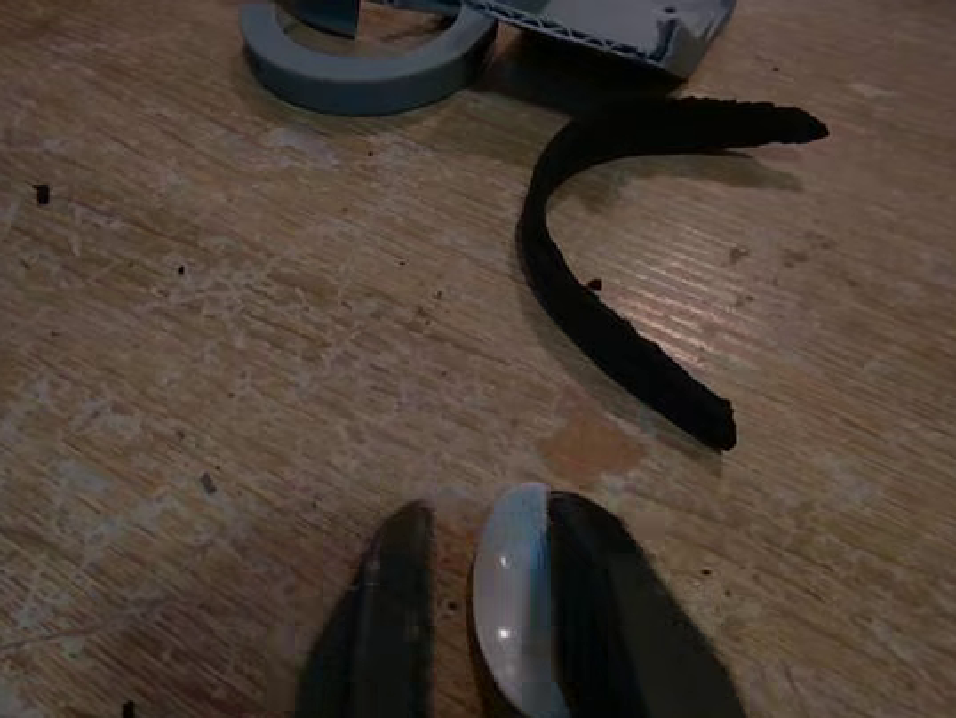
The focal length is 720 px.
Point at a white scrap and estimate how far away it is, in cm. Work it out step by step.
Location: (510, 606)
Opposite edges: (505, 493), (525, 716)
Size in the image = sqrt((525 - 505)^2 + (716 - 493)^2) = 224 px
Actual size ≈ 3.3 cm
Distance from the camera = focal length * actual size / size in the image = 720 * 3.3 / 224 = 10.6 cm
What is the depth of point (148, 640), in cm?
10.6
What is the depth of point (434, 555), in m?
0.112
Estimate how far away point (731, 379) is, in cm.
12.9
